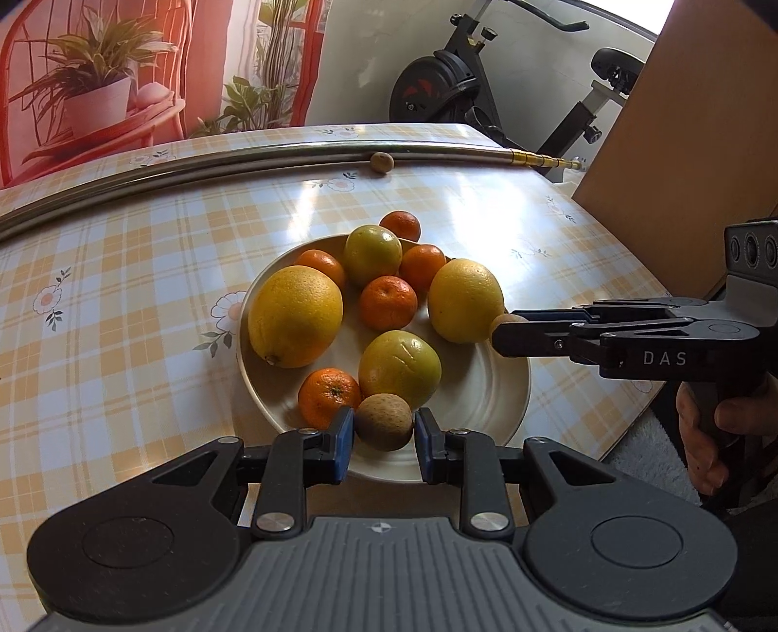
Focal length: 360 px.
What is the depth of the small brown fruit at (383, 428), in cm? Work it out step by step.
True size ≈ 2.3 cm
Endpoints: (383, 394), (383, 451)
Apparent size = 451 − 394 = 57 px
Depth = focal length × true size ÷ apparent size = 360 × 2.3 ÷ 57 = 14.5 cm
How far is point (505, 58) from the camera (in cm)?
108.6
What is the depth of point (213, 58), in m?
0.555
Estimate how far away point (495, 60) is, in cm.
111.8
